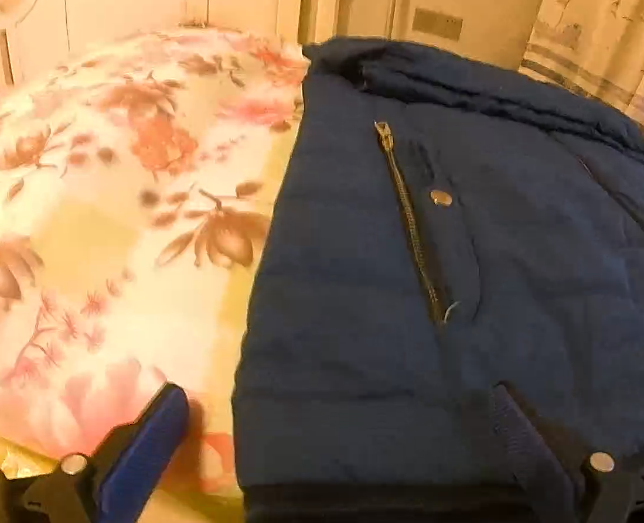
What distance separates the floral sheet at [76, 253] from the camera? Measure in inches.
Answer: 6.0 inches.
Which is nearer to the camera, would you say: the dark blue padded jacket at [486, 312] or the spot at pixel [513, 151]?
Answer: The dark blue padded jacket at [486, 312].
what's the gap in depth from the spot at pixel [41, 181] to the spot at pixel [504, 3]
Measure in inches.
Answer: 30.7 inches.
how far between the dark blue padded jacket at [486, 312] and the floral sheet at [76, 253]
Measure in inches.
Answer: 7.5 inches.
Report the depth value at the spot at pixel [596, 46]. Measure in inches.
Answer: 26.2 inches.
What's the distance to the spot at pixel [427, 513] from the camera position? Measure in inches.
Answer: 3.2 inches.
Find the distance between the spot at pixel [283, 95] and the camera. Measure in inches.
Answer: 13.9 inches.
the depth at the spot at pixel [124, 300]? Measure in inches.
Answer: 5.8 inches.
